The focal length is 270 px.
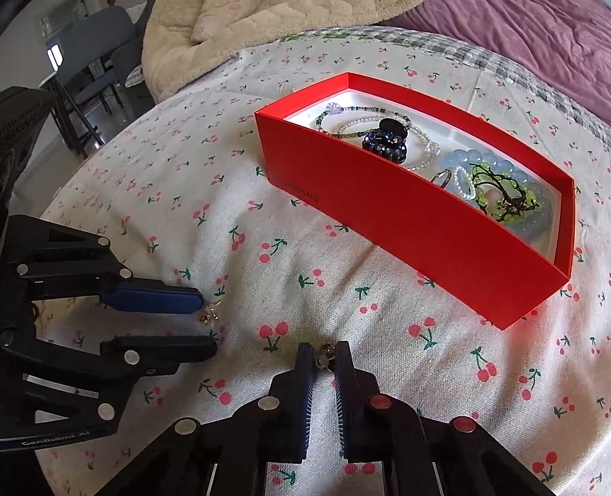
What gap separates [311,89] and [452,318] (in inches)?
6.54

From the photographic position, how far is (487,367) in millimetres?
98

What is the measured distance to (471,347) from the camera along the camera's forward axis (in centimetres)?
10.6

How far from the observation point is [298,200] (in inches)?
6.95

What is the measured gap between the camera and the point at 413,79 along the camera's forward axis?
26.6 cm

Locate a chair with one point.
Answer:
[99,45]

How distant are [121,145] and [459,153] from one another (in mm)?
420

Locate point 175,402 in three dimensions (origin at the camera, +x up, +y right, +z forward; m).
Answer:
(-0.075, -0.067, 0.108)

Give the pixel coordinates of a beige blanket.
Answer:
[279, 2]

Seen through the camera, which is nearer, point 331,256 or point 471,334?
point 471,334

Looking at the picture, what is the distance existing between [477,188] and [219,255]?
5.88 inches

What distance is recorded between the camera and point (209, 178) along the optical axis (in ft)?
0.627

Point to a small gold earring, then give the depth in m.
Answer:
(208, 315), 0.137 m

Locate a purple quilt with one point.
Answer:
[565,37]

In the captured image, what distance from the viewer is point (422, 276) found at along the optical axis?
13.3cm

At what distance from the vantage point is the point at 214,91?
1.044ft

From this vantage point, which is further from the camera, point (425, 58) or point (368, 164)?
point (425, 58)

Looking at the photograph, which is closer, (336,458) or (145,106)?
(336,458)

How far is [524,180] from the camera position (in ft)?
0.384

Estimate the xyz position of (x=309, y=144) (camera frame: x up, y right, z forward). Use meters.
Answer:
(0.053, 0.001, 0.132)

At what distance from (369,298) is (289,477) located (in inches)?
3.67

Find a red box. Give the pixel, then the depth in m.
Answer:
[390,217], 0.127 m
